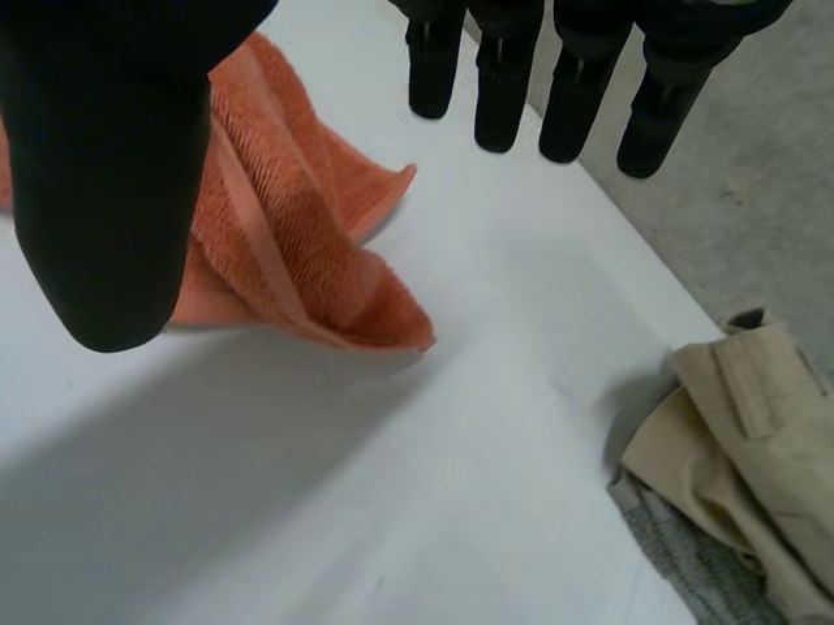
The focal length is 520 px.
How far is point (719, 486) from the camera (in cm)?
30.3
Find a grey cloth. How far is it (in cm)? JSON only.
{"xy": [678, 548], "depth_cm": 32.6}
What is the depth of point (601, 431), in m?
0.384
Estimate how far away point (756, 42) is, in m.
0.545
